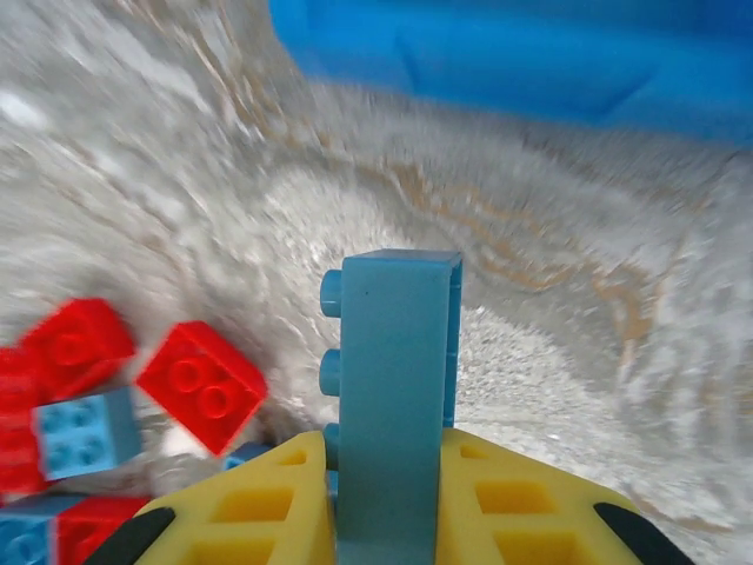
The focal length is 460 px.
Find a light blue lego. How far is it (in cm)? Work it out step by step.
Position in the image: (87, 434)
Edge pixels: (79, 397), (95, 471)
Apparent size = √((95 − 79)² + (471 − 397)²) = 76 px
True size ≈ 3.2 cm
Distance from the camera = focal length × true size / apparent size = 460 × 3.2 / 76 = 19.4 cm
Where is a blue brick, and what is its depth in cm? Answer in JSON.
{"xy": [27, 520], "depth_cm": 19.1}
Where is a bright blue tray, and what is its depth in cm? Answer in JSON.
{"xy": [665, 65], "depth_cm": 12.6}
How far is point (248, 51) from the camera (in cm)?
20.4
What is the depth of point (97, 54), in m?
0.216
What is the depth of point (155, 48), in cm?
21.1
